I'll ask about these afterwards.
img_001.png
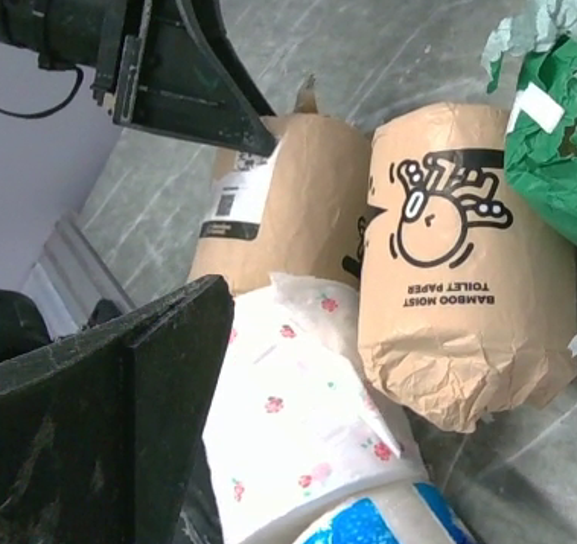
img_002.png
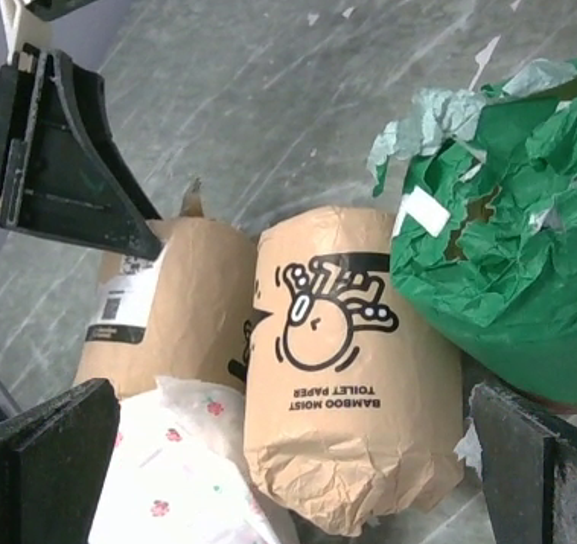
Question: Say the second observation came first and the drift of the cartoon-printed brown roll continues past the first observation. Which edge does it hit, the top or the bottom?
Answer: The top.

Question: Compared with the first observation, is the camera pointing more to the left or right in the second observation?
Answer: Right.

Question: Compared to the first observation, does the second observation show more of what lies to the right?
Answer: Yes.

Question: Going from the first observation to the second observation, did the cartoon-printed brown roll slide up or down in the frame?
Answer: Down.

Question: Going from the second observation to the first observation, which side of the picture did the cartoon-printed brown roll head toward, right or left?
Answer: Right.

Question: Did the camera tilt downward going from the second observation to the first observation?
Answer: Yes.

